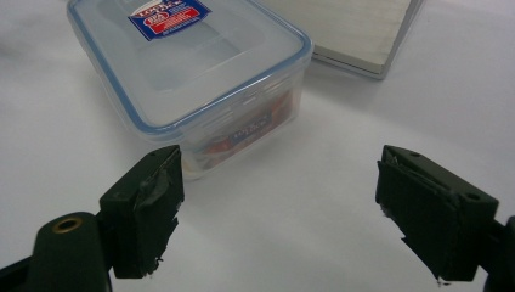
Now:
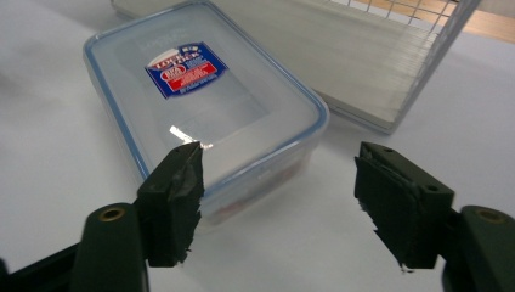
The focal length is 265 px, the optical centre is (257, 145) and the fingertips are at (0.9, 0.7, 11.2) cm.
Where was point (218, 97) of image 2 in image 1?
[200, 37]
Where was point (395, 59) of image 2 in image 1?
[384, 8]
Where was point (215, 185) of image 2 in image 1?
[198, 110]
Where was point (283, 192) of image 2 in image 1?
[276, 139]
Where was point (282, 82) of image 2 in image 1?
[265, 19]
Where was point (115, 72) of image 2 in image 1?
[99, 23]
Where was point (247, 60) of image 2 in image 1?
[230, 3]
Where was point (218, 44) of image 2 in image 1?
out of view
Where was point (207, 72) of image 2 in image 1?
[190, 16]
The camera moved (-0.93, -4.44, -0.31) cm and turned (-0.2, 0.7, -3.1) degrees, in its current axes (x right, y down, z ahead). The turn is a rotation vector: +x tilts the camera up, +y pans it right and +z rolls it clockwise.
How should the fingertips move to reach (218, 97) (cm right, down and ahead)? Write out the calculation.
In image 1: (200, 37)
Lens distortion: small
Corrected for the turn = (200, 37) rotated by (0.2, -0.7, 3.1) degrees = (203, 33)
Disparity in y = 33 - 97 = -64 px
Pixels from centre = 33 - 145 = -112 px
Depth = (focal length × move down - pixels from centre × move ahead) / disparity = (265 × (-4.44) - (-112) × (-0.31)) / (-64) = (-1176.6 - 34.72) / (-64) = -1211.32 / (-64) = 18.9 cm
Right of the camera = (x - centre x) × depth / focal length = (218 - 257) × 18.9 / 265 = -2.8 cm
Down from the camera = (y - centre y) × depth / focal length = (97 - 145) × 18.9 / 265 = -3.4 cm
Offset = (right, down, depth) - fingertips = (-2.8, -3.4, 18.9) - (0.9, 0.7, 11.2) = (-3.7, -4.1, 7.7) cm
Between the fingers? no
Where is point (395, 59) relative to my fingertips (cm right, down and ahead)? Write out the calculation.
In image 1: (384, 8)
Lens distortion: small
Corrected for the turn = (384, 8) rotated by (0.2, -0.7, 3.1) degrees = (387, 15)
Disparity in y = 15 - 59 = -44 px
Pixels from centre = 15 - 145 = -130 px
Depth = (focal length × move down - pixels from centre × move ahead) / disparity = (265 × (-4.44) - (-130) × (-0.31)) / (-44) = (-1176.6 - 40.3) / (-44) = -1216.9 / (-44) = 27.7 cm
Right of the camera ≈ 14.6 cm
Down from the camera ≈ -9.1 cm
Offset = (right, down, depth) - fingertips = (14.6, -9.1, 27.7) - (0.9, 0.7, 11.2) = (13.7, -9.8, 16.5) cm
Between the fingers? no
